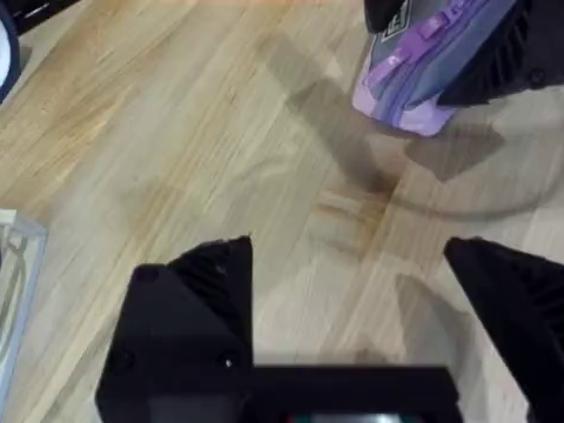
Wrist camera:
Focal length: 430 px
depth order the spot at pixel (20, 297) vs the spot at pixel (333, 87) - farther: the spot at pixel (333, 87)
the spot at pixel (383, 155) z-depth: 13 inches
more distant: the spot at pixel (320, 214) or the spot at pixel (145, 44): the spot at pixel (145, 44)
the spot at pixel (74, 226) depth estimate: 12 inches
